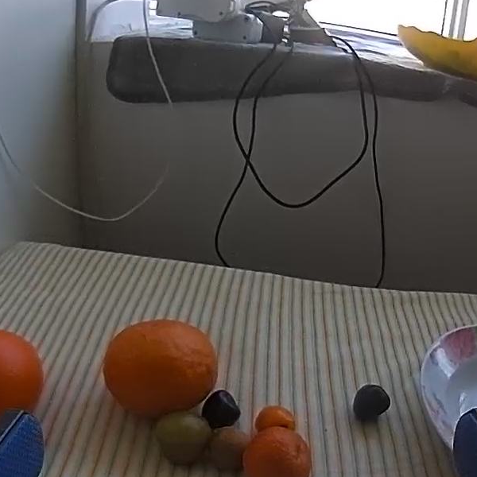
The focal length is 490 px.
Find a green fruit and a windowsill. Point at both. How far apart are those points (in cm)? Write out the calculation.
Green fruit: at (181, 436), depth ≈ 27.2 cm
Windowsill: at (199, 70), depth ≈ 56.0 cm
Gap across the image ≈ 34.1 cm
Depth gap = 56.0 - 27.2 = 28.8 cm
Total distance = √(gap across the image² + depth gap²) = √(34.1² + 28.8²) = 44.6 cm
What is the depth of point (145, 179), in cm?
63.4
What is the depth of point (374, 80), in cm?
54.8
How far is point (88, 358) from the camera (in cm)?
34.7
